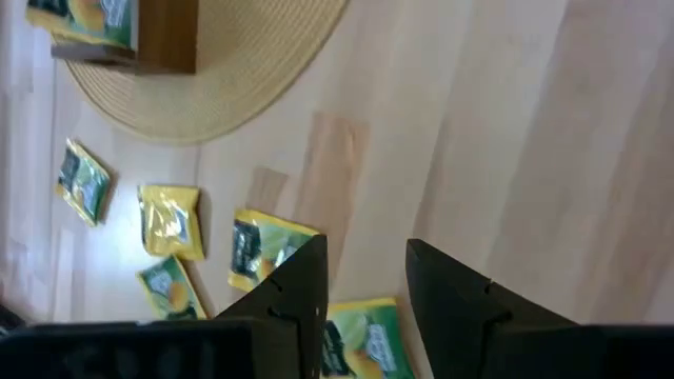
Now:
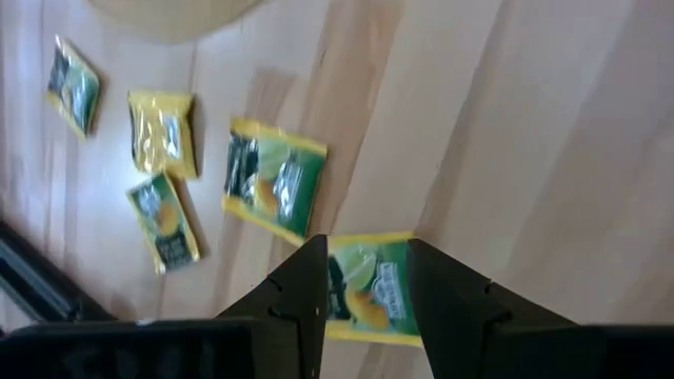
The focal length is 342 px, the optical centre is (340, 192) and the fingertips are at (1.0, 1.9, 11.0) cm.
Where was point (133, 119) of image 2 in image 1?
[143, 209]
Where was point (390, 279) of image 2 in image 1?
[381, 338]
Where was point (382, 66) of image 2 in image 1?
[358, 169]
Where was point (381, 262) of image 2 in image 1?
[372, 324]
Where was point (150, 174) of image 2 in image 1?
[160, 257]
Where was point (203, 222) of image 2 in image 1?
[212, 297]
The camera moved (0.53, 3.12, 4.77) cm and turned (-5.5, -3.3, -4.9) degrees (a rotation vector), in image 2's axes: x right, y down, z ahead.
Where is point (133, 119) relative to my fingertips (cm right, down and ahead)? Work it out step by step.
Match in image 1: (143, 209)
Lens distortion: small
Corrected for the turn = (143, 209) rotated by (5.5, 3.3, 4.9) degrees = (169, 161)
Shift in y = 161 - 119 = 42 px
Pixels from centre = 161 - 192 = -31 px
Depth = (focal length * move down - pixels from centre * move ahead) / shift = (342 * 3.12 - (-31) * 4.77) / 42 = (1067.04 - (-147.87)) / 42 = 1214.91 / 42 = 28.9 cm
Right of the camera ≈ -17.6 cm
Down from the camera ≈ -6.3 cm
From the fingertips = (right, down, depth) - fingertips = (-17.6, -6.3, 28.9) - (1.0, 1.9, 11.0) = (-18.6, -8.2, 17.9) cm
Between the fingers? no
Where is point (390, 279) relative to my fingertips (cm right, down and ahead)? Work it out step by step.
Match in image 1: (381, 338)
Lens distortion: small
Corrected for the turn = (381, 338) rotated by (5.5, 3.3, 4.9) degrees = (388, 305)
Shift in y = 305 - 279 = 26 px
Pixels from centre = 305 - 192 = 113 px
Depth = (focal length * move down - pixels from centre * move ahead) / shift = (342 * 3.12 - 113 * 4.77) / 26 = (1067.04 - 539.01) / 26 = 528.03 / 26 = 20.3 cm
Right of the camera = (x - centre x) * depth / focal length = (390 - 340) * 20.3 / 342 = 3.0 cm
Down from the camera = (y - centre y) * depth / focal length = (279 - 192) * 20.3 / 342 = 5.2 cm
From the fingertips = (right, down, depth) - fingertips = (3.0, 5.2, 20.3) - (1.0, 1.9, 11.0) = (2.0, 3.3, 9.3) cm
Between the fingers? no
